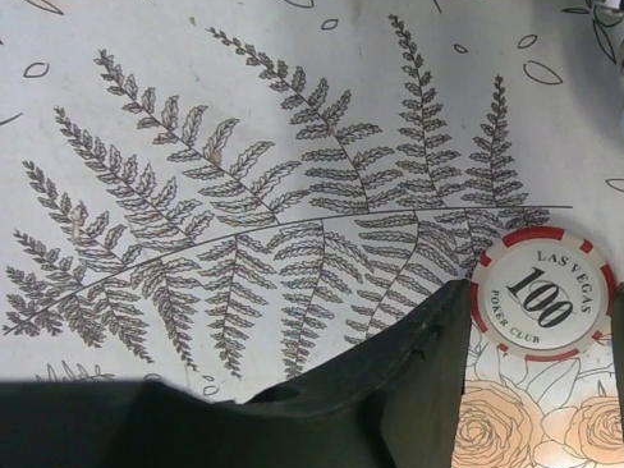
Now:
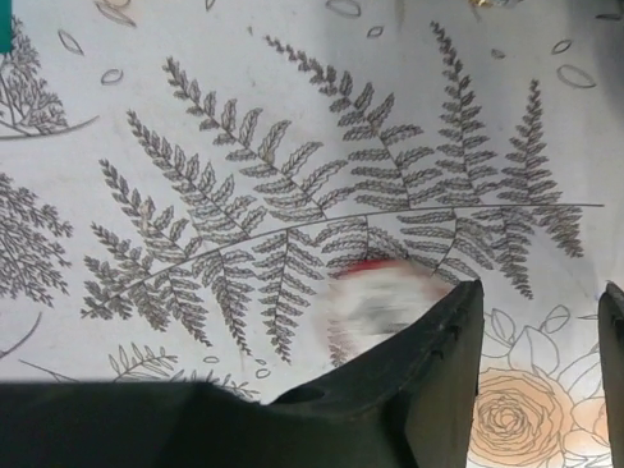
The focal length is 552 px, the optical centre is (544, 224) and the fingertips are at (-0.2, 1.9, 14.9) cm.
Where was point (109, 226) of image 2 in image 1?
[35, 234]
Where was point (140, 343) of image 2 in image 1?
[72, 361]
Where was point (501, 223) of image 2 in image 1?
[466, 226]
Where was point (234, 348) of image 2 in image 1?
[178, 364]
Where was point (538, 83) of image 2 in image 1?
[503, 80]
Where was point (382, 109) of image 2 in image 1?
[338, 106]
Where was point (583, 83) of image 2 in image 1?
[549, 80]
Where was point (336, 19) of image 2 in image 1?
[288, 11]
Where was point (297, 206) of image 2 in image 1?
[246, 210]
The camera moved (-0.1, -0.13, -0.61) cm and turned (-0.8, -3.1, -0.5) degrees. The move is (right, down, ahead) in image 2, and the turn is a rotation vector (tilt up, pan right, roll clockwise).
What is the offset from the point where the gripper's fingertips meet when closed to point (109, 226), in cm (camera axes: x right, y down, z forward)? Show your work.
Same point in image 1: (35, 234)
Lens distortion: small
Without the rotation = (35, 234) rotated by (0.8, 3.1, 0.5) degrees = (88, 222)
Shift in x = 88 − 109 = -21 px
Pixels from centre = 88 − 544 = -456 px
Depth = (focal length × move right − pixels from centre × move ahead) / shift = (552 × (-0.1) − (-456) × (-0.61)) / (-21) = (-55.2 − 278.16) / (-21) = -333.36 / (-21) = 15.9 cm
Right of the camera ≈ -12.7 cm
Down from the camera ≈ 0.1 cm
From the fingertips = (right, down, depth) − fingertips = (-12.7, 0.1, 15.9) − (-0.2, 1.9, 14.9) = (-12.5, -1.8, 1.0) cm
Between the fingers? no
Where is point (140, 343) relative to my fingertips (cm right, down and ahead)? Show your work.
Same point in image 1: (72, 361)
Lens distortion: small
Without the rotation = (72, 361) rotated by (0.8, 3.1, 0.5) degrees = (122, 343)
Shift in x = 122 − 140 = -18 px
Pixels from centre = 122 − 544 = -422 px
Depth = (focal length × move right − pixels from centre × move ahead) / shift = (552 × (-0.1) − (-422) × (-0.61)) / (-18) = (-55.2 − 257.42) / (-18) = -312.62 / (-18) = 17.4 cm
Right of the camera ≈ -13.0 cm
Down from the camera ≈ 3.8 cm
From the fingertips = (right, down, depth) − fingertips = (-13.0, 3.8, 17.4) − (-0.2, 1.9, 14.9) = (-12.8, 1.9, 2.5) cm
Between the fingers? no
